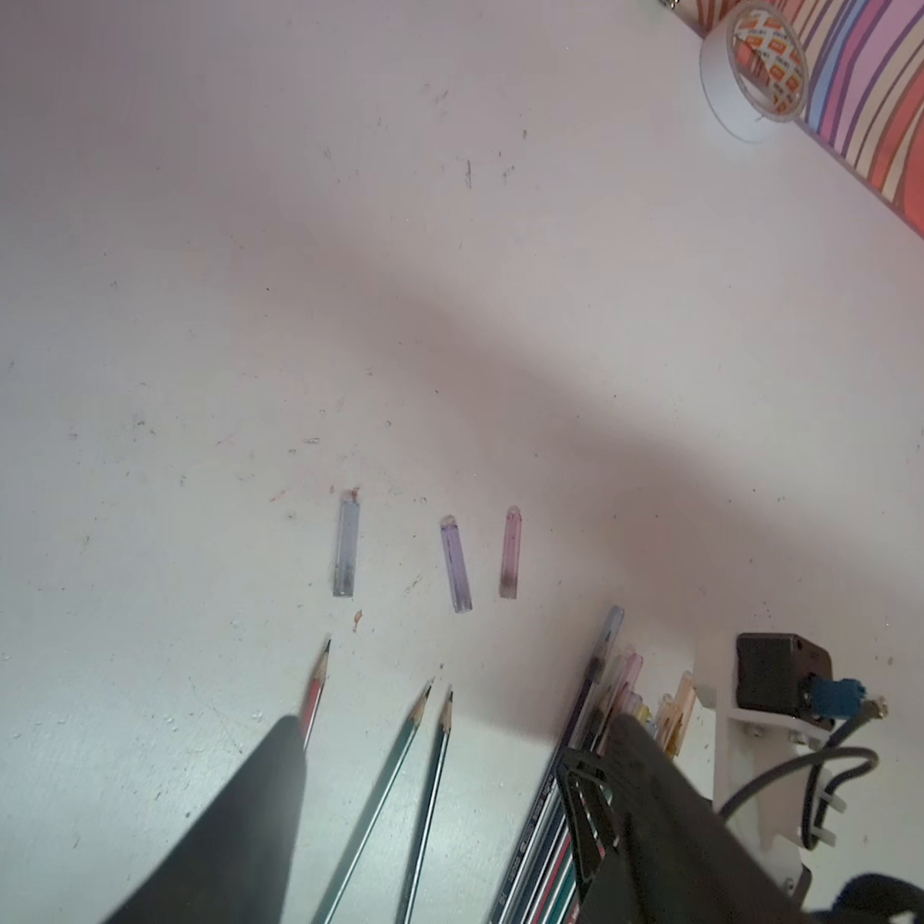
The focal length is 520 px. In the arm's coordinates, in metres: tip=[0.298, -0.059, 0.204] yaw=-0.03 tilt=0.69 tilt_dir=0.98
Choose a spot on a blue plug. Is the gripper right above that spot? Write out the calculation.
Blue plug: at (838, 693)
Going straight down, the gripper lands at: (307, 595)
Offset right in the image: about 0.189 m
Offset up in the image: about -0.028 m
Image right, in the arm's axes = (cos(yaw), sin(yaw)) = (cos(-0.03), sin(-0.03)) = (1.000, -0.030)
Image up, in the arm's axes = (-sin(yaw), cos(yaw)) = (0.030, 1.000)
Move = offset right * image right + offset up * image up = 0.189 * (1.000, -0.030) + (-0.028) * (0.030, 1.000) = (0.188, -0.034) m
New position = tip + move = (0.298, -0.059) + (0.188, -0.034) = (0.486, -0.093) m
Distance to move = sqrt(0.188^2 + (-0.034)^2) = 0.191 m
Lined up (within 0.02 m)? 0.191 >= 0.02, so no
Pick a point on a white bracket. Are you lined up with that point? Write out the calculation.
White bracket: at (719, 681)
Going straight down, the gripper lands at: (307, 595)
Offset right in the image: about 0.167 m
Offset up in the image: about -0.032 m
Image right, in the arm's axes = (cos(yaw), sin(yaw)) = (cos(-0.03), sin(-0.03)) = (1.000, -0.030)
Image up, in the arm's axes = (-sin(yaw), cos(yaw)) = (0.030, 1.000)
Move = offset right * image right + offset up * image up = 0.167 * (1.000, -0.030) + (-0.032) * (0.030, 1.000) = (0.166, -0.037) m
New position = tip + move = (0.298, -0.059) + (0.166, -0.037) = (0.464, -0.096) m
Distance to move = sqrt(0.166^2 + (-0.037)^2) = 0.170 m
Lined up (within 0.02 m)? 0.170 >= 0.02, so no
